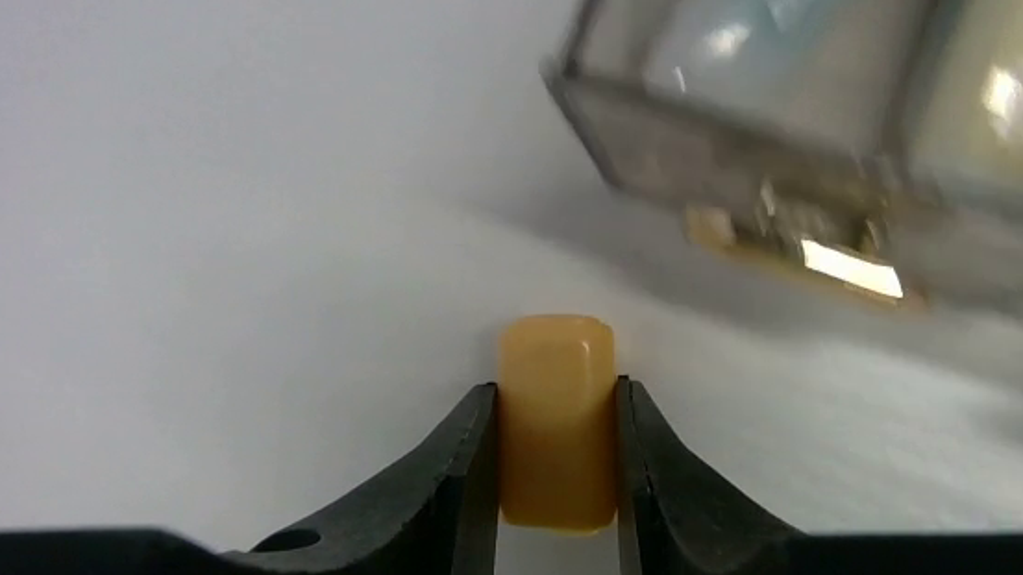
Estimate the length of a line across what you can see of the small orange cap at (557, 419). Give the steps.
True size ≈ 4.1 cm
Endpoints: (557, 315), (557, 529)
Size in the image = 529 − 315 = 214 px
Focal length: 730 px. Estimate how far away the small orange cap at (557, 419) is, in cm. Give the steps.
Distance from the camera = focal length × true size / size in the image = 730 × 4.1 / 214 = 14.0 cm
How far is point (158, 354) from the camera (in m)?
0.164
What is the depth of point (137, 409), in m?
0.164
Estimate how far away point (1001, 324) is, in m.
0.140
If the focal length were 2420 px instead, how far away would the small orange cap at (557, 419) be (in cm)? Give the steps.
Distance from the camera = focal length × true size / size in the image = 2420 × 4.1 / 214 = 46.4 cm
